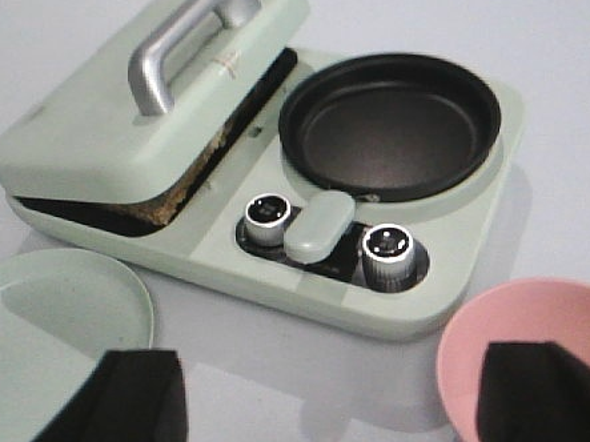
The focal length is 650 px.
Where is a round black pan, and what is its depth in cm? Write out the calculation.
Location: (394, 127)
Edge pixels: (280, 127), (498, 127)
Apparent size = 498 - 280 = 218 px
Actual size ≈ 15.9 cm
Distance from the camera = focal length × actual size / apparent size = 650 × 15.9 / 218 = 47.4 cm
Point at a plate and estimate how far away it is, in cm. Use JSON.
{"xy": [4, 346], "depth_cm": 46.8}
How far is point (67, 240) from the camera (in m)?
0.500
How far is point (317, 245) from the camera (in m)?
0.379
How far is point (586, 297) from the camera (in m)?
0.386
